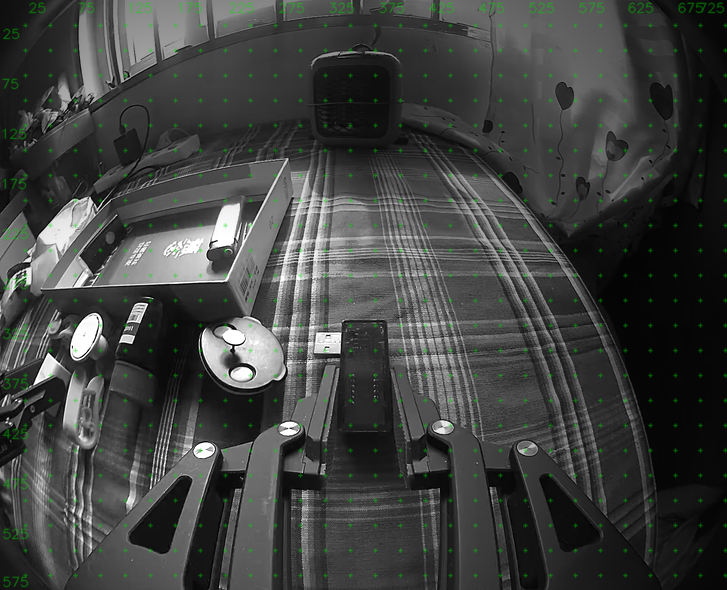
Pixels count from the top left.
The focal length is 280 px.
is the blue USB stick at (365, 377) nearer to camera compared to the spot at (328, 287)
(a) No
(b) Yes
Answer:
(b)
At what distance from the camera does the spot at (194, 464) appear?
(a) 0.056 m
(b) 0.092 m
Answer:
(a)
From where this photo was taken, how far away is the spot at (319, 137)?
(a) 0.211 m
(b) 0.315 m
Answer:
(b)
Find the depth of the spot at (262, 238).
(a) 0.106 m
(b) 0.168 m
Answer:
(b)
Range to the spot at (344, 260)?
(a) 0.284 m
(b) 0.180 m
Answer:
(b)
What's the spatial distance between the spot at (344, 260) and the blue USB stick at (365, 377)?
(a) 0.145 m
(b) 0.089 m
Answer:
(b)
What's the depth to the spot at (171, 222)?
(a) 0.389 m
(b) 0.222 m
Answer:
(b)
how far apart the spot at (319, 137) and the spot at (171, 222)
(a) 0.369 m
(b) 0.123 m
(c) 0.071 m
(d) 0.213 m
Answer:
(d)
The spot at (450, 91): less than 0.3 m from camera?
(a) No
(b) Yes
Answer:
(a)
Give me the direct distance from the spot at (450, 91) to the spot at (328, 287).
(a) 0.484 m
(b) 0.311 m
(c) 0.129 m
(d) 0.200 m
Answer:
(a)
